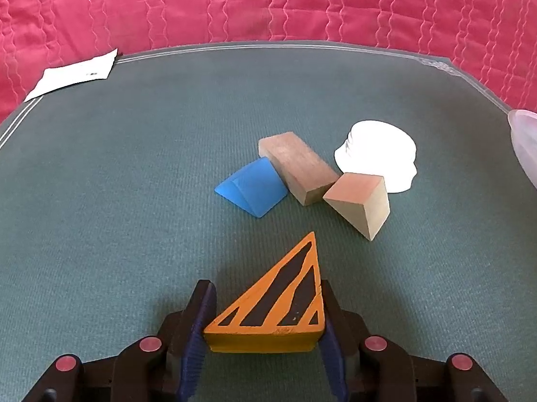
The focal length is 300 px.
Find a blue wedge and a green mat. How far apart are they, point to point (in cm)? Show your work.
Blue wedge: pixel (252, 190), depth ≈ 17.2 cm
Green mat: pixel (72, 209), depth ≈ 17.5 cm
Offset in the image plane ≈ 12.7 cm
Depth offset = 17.5 - 17.2 = 0.3 cm
Distance = sqrt(offset in the image plane^2 + depth offset^2) = sqrt(12.7^2 + 0.3^2) = 12.7 cm
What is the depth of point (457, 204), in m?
0.187
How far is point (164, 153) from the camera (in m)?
0.217
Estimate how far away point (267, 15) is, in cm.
41.1
